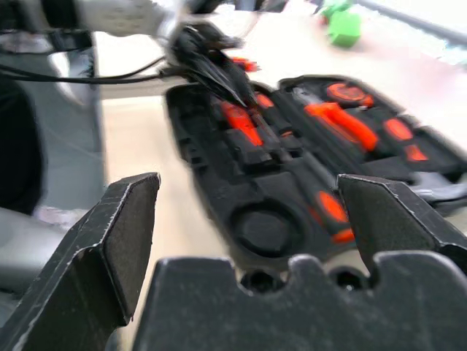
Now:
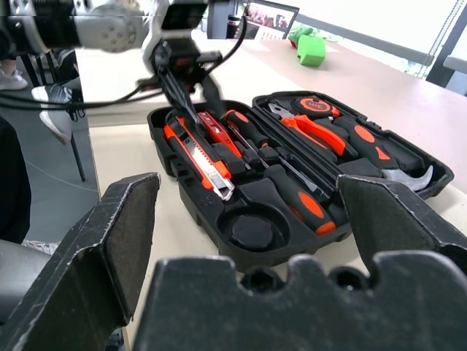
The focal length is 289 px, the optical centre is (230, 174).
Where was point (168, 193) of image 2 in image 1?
[180, 182]
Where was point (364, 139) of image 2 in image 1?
[399, 134]
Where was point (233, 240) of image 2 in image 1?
[243, 240]
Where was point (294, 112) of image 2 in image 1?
[323, 98]
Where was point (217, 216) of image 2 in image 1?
[230, 212]
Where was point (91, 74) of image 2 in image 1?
[110, 45]
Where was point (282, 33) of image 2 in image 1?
[314, 6]
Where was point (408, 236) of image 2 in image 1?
on the gripper
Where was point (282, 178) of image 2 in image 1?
[302, 173]
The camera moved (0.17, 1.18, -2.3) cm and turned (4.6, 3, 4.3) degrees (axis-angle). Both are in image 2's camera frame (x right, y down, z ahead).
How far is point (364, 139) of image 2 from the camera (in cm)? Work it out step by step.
Match in image 1: (399, 134)
Lens distortion: small
Corrected for the turn = (399, 134) rotated by (-4.6, -3, -4.3) degrees = (375, 147)
Disparity in x = 375 - 364 = 11 px
Pixels from centre = 375 - 230 = 145 px
Depth = (focal length * move right - pixels from centre * move ahead) / disparity = (289 * 0.17 - 145 * (-2.3)) / 11 = (49.13 - (-333.5)) / 11 = 382.63 / 11 = 34.8 cm
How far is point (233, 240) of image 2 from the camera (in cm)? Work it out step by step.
Match in image 1: (243, 240)
Lens distortion: small
Corrected for the turn = (243, 240) rotated by (-4.6, -3, -4.3) degrees = (234, 264)
Disparity in y = 264 - 240 = 24 px
Pixels from centre = 264 - 174 = 90 px
Depth = (focal length * move down - pixels from centre * move ahead) / disparity = (289 * 1.18 - 90 * (-2.3)) / 24 = (341.02 - (-207)) / 24 = 548.02 / 24 = 22.8 cm
